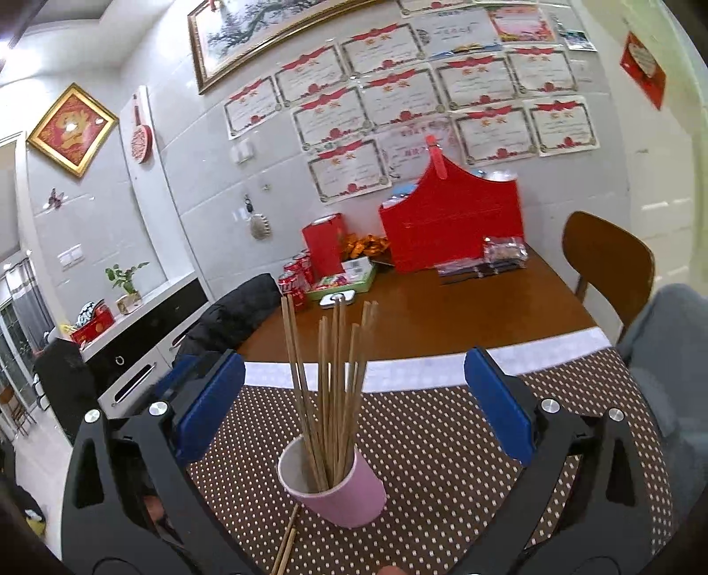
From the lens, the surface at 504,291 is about 55 cm away.
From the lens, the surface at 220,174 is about 107 cm away.
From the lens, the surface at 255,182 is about 104 cm away.
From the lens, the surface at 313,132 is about 90 cm away.
